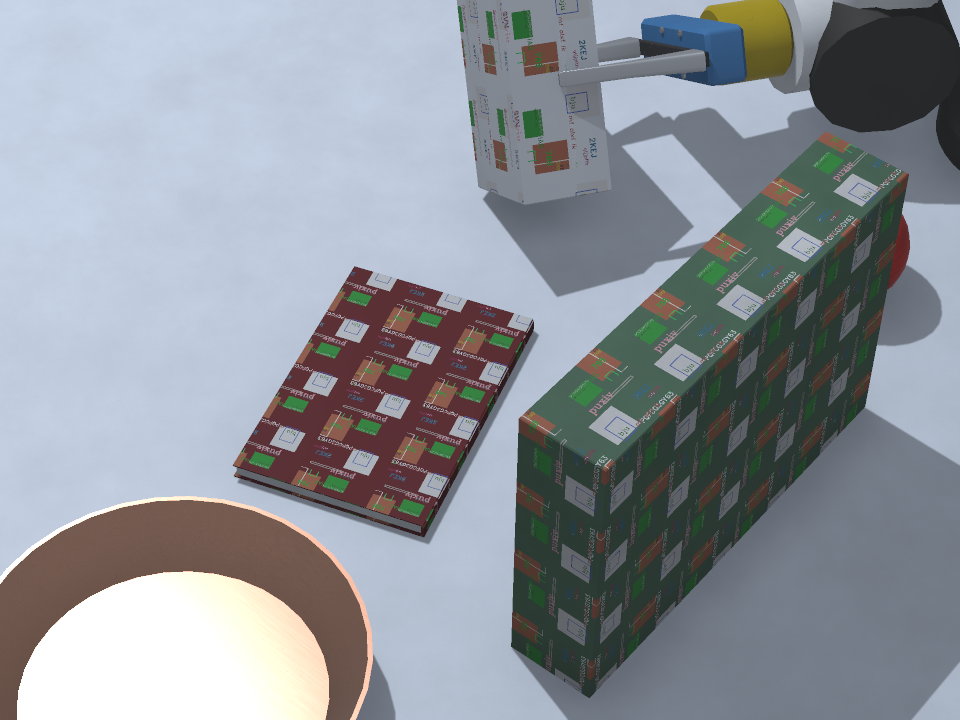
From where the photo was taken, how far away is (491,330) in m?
1.674

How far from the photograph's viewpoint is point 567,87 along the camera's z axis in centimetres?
167.4

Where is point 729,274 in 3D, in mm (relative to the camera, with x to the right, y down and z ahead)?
(144, -49, 1430)

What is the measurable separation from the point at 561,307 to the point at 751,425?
0.259m

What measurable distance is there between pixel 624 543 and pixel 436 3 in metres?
0.656

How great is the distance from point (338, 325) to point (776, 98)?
15.87 inches

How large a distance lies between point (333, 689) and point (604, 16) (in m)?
0.664

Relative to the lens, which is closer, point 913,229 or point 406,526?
point 406,526

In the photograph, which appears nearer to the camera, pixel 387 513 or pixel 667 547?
pixel 667 547

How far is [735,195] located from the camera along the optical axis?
178.3 centimetres

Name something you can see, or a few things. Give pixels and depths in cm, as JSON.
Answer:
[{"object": "box", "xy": [699, 411], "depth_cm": 139.9}]

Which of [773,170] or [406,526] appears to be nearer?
[406,526]

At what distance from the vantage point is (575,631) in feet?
4.755

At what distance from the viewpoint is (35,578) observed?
59.16 inches

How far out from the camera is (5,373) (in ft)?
5.442

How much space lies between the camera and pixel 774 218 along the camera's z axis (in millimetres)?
1462

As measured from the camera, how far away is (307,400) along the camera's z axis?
1.630 meters

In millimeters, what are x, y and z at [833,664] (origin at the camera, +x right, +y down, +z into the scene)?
(215, 185, 1505)
